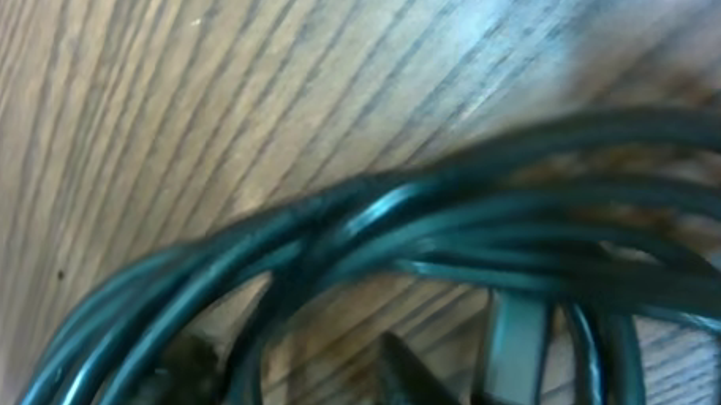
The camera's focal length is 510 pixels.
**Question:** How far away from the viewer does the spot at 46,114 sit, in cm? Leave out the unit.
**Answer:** 16.1

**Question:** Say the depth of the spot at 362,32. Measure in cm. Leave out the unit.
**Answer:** 10.6

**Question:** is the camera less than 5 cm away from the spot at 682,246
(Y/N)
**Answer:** N

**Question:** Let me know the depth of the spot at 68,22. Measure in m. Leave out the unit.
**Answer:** 0.145

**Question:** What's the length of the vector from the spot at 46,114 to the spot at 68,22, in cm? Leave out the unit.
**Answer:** 3.5

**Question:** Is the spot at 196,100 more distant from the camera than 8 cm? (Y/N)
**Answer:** Y

